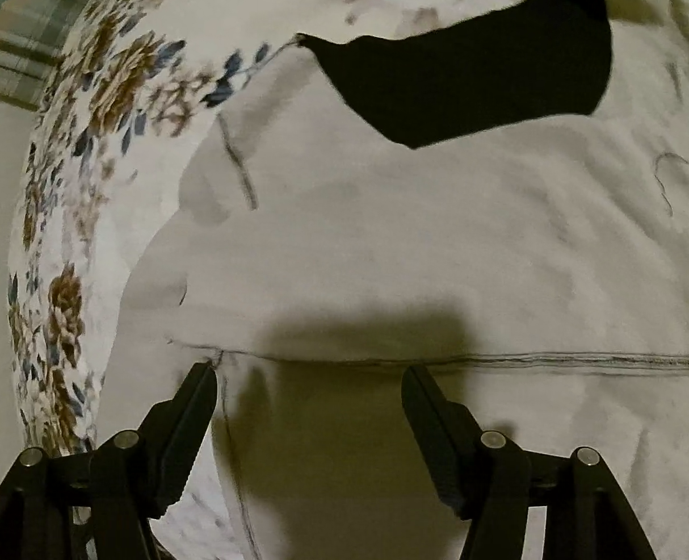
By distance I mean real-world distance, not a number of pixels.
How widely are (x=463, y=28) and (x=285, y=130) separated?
0.411 feet

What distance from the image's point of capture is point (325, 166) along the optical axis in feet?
0.595

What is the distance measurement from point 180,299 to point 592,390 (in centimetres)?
23.7

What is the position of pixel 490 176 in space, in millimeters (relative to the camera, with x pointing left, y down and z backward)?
(-66, -46, -142)

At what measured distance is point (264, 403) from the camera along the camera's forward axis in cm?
18.0

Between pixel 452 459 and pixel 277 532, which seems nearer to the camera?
pixel 452 459

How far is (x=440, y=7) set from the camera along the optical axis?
0.161 metres

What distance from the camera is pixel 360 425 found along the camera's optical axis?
6.21 inches

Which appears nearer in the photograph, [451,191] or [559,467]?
[559,467]

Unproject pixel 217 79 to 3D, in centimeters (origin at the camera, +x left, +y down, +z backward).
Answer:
(10.5, -17.2, -24.9)

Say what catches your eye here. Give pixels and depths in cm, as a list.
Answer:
- black sleeve (469, 80): 15.1 cm
- white garment (423, 246): 15.3 cm
- floral bedspread (106, 87): 37.2 cm

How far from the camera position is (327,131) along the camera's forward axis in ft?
0.602

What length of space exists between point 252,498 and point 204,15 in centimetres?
44.6

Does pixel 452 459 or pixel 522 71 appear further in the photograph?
pixel 522 71

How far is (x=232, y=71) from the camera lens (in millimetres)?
241

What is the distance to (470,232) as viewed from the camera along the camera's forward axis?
14.4cm

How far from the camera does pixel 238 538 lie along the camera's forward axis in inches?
7.29

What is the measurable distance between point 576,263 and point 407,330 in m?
0.080
